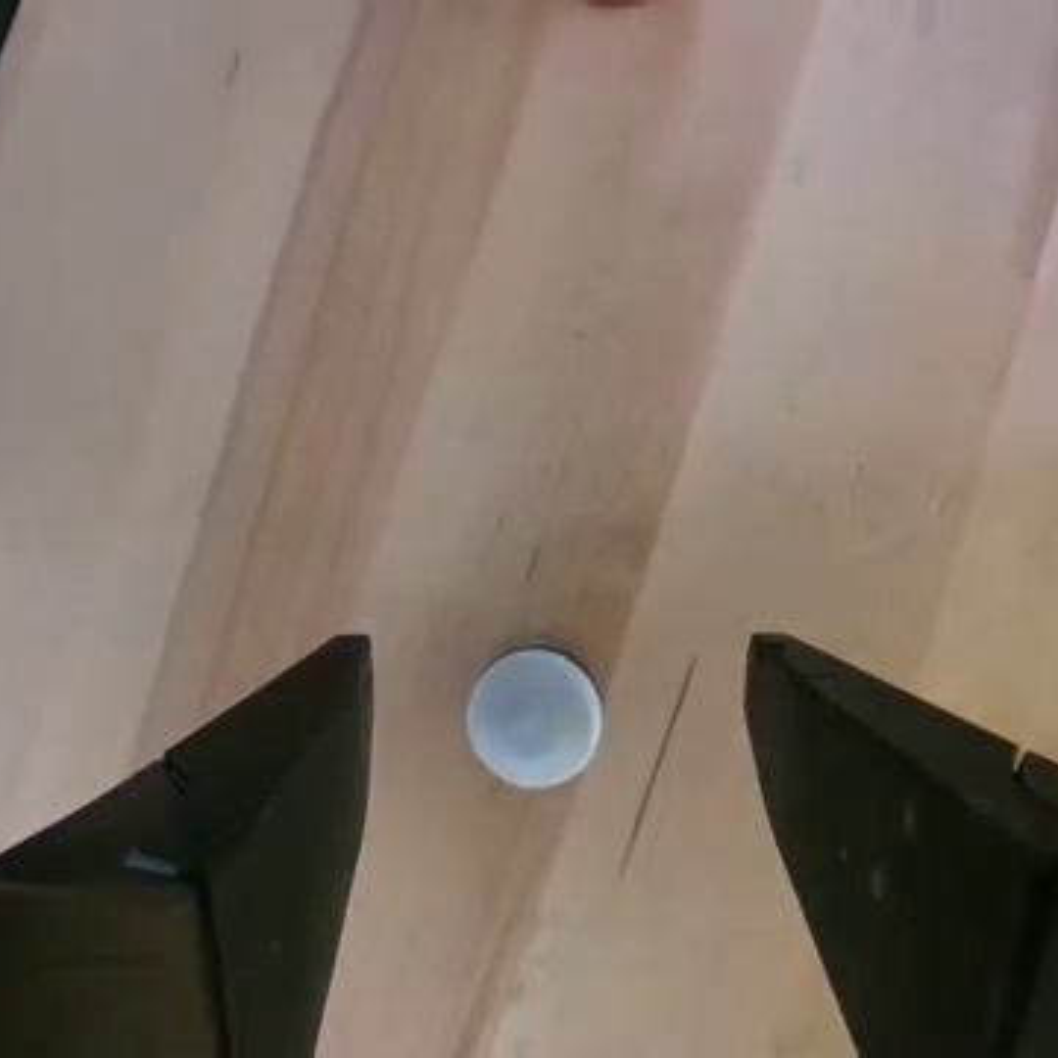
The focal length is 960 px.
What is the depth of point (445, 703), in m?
0.157
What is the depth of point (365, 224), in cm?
16.6
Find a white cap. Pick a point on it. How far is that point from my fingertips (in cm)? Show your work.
Where the fingertips would meet: pixel (581, 690), depth ≈ 10.9 cm
White cap: pixel (536, 715), depth ≈ 12.2 cm
Ahead = object depth − fingertip depth = 12.2 − 10.9 = 1.3 cm
Right of the fingertips ≈ -0.5 cm
Down from the fingertips ≈ 0.5 cm
Straight-line distance = √(ahead² + right² + down²) = √(1.3² + (-0.5)² + 0.5²) = 1.5 cm
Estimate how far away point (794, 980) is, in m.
0.148
